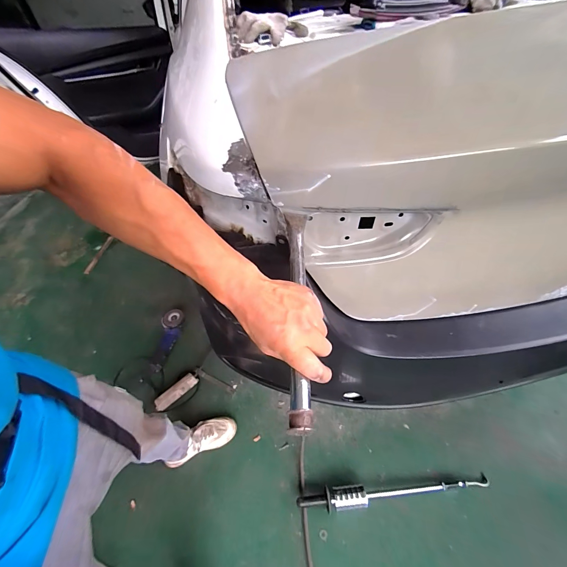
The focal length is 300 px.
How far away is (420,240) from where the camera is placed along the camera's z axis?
49.9 cm

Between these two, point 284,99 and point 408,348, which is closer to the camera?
point 284,99

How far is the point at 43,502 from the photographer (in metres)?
0.39

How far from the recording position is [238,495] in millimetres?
1052

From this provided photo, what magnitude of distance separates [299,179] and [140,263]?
1.76 meters

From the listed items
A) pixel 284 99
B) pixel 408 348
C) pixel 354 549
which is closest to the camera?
pixel 284 99

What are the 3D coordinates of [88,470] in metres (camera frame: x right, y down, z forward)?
(-0.315, 0.301, 0.487)

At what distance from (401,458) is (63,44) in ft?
7.91

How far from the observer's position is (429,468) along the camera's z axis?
1.05m

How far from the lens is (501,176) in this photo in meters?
0.41

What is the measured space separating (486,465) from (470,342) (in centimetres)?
76.2

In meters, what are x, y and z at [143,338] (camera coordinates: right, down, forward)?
(-0.696, 0.275, 1.501)

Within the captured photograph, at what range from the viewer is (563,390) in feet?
3.77

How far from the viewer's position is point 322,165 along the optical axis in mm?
405

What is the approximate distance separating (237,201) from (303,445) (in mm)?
907

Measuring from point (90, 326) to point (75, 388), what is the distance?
4.447 feet

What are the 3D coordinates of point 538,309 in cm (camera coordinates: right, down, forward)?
(54.8, 5.5, 64.8)

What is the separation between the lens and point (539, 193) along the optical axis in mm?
442

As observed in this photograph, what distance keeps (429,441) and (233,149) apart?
118.0 cm

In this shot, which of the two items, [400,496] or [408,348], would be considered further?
[400,496]

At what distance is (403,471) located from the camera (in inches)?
41.37

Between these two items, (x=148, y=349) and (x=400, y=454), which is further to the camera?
(x=148, y=349)

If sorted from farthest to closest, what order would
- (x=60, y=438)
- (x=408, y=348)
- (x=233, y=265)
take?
(x=408, y=348)
(x=60, y=438)
(x=233, y=265)
